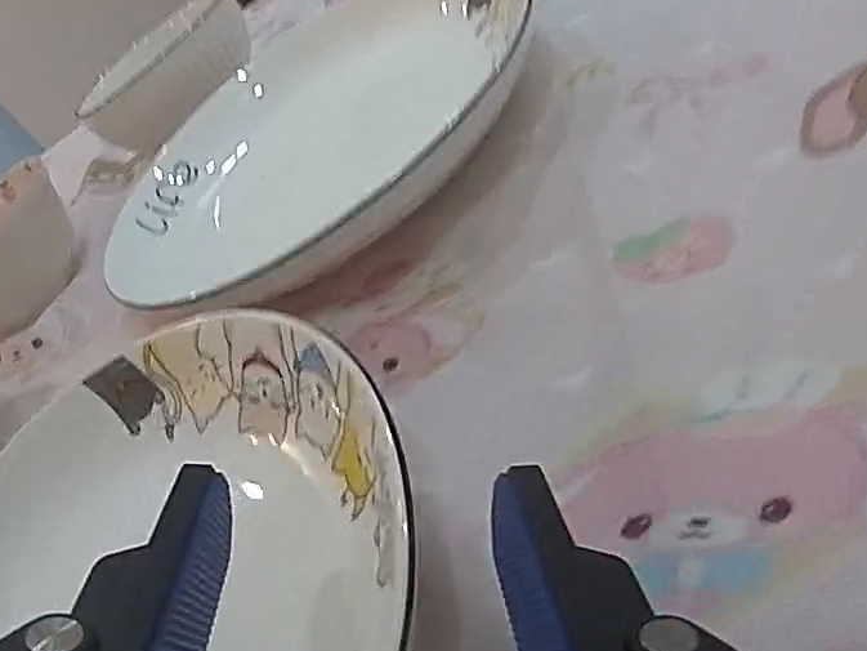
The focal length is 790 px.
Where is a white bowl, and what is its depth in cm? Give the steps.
Location: (192, 54)
Edges: (101, 137), (239, 7)
Span in pixels = sqrt((239 - 101)^2 + (137 - 7)^2) = 190 px
True span ≈ 10.6 cm
Depth = focal length * true span / span in pixels = 790 * 10.6 / 190 = 44.1 cm
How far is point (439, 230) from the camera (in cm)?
24.5
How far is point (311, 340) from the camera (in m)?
0.188
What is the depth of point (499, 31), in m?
0.290
